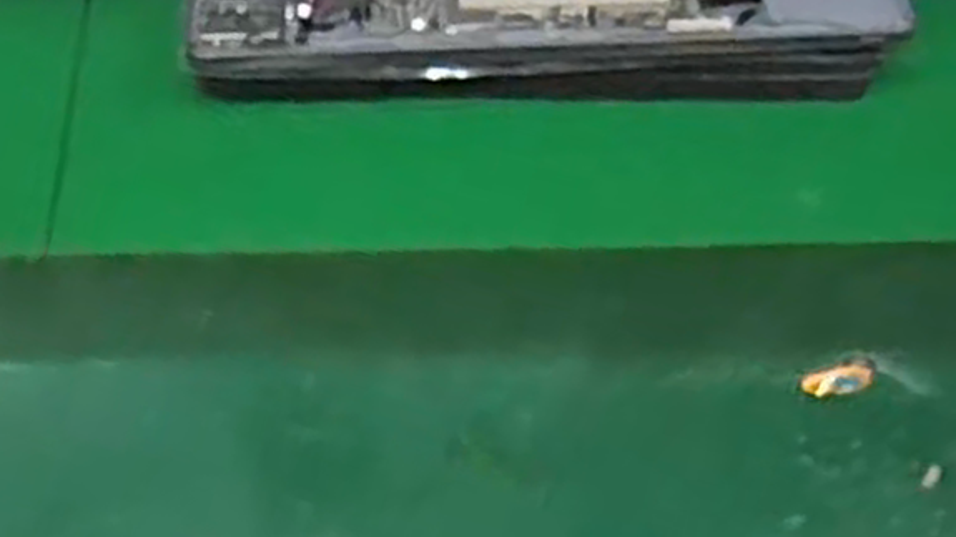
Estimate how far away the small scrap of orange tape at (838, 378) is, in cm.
36.5
